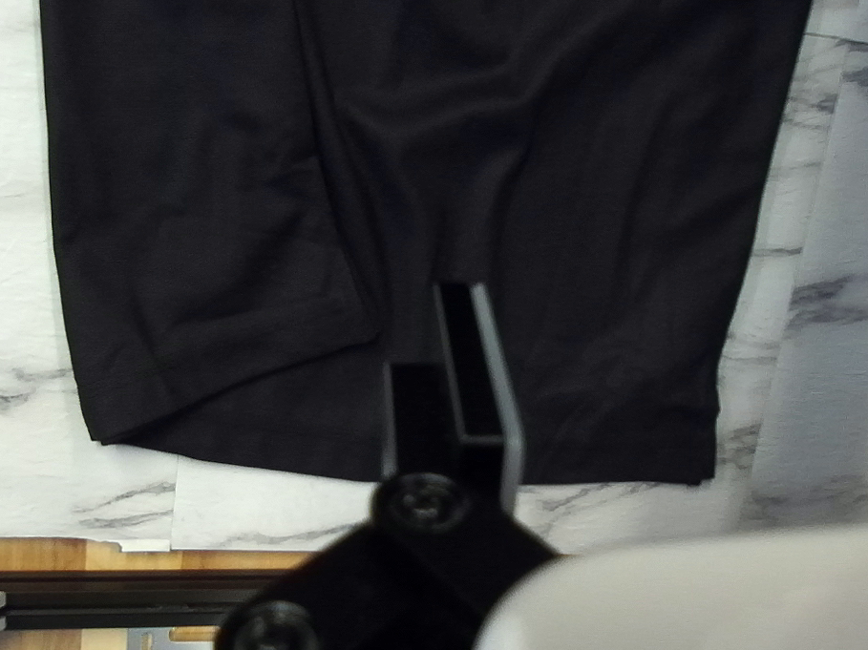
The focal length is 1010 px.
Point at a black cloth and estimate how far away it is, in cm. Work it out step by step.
Pixel: (427, 1)
Edge pixels: (51, 134), (774, 134)
Apparent size = 774 − 51 = 723 px
Actual size ≈ 33.9 cm
Depth = focal length × actual size / apparent size = 1010 × 33.9 / 723 = 47.4 cm
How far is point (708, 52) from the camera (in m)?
0.472
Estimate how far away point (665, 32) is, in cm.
46.7
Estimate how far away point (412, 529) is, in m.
0.102
